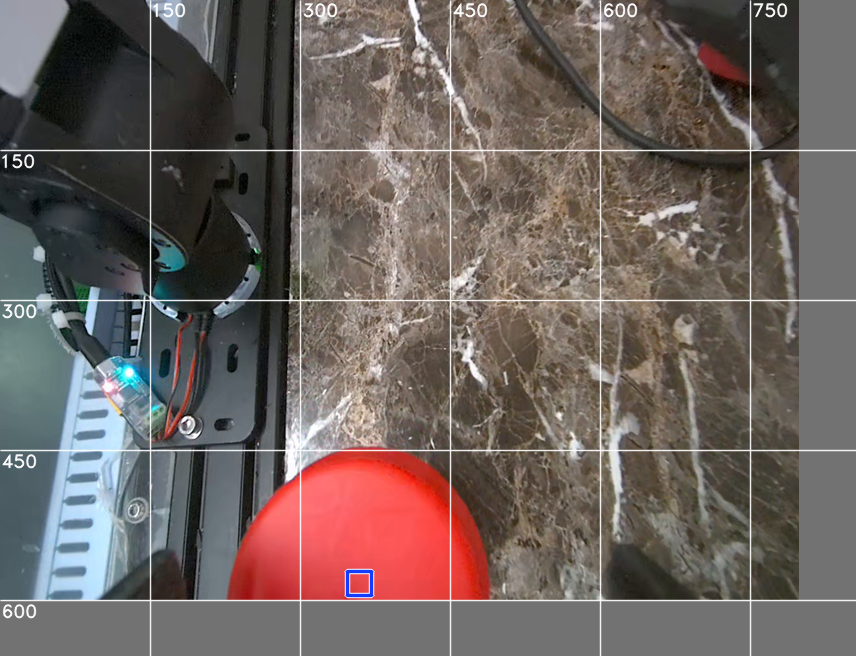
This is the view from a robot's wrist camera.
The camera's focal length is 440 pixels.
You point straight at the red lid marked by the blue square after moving 0.01 m left and 0.01 m down.
